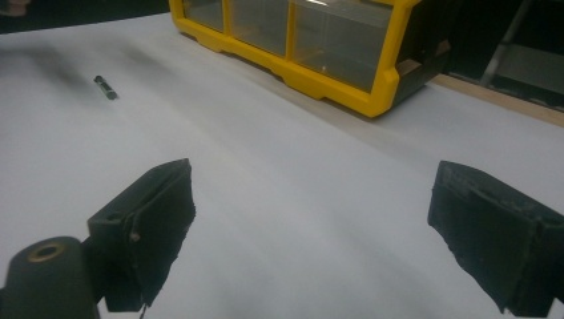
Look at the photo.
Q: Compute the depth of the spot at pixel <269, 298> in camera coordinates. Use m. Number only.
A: 0.156
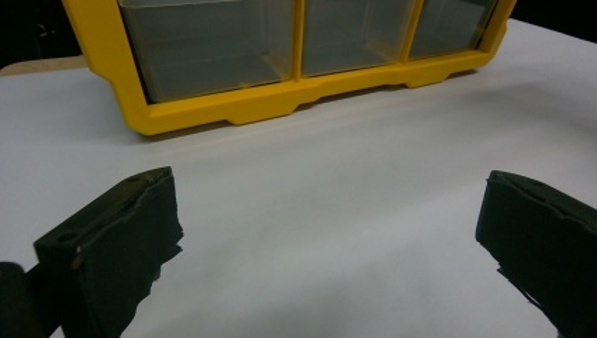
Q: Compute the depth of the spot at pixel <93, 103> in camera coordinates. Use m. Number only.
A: 0.257
